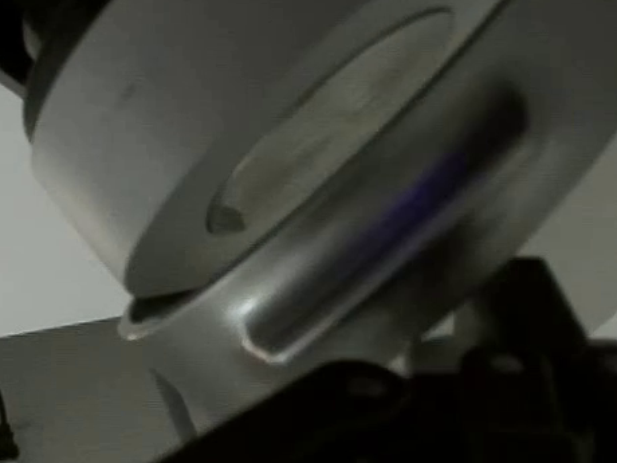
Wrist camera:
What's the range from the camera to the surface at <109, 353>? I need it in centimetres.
118.3 centimetres
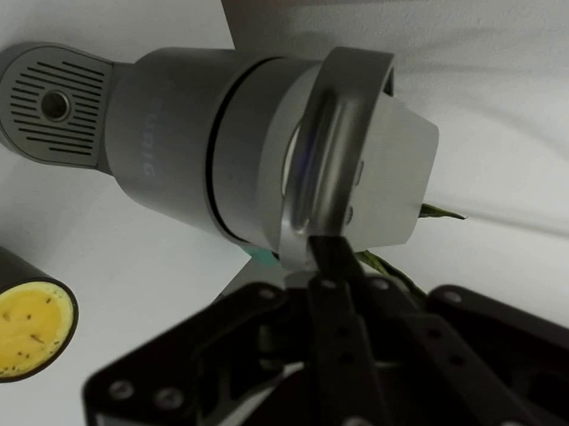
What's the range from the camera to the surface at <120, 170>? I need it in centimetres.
31.2 centimetres
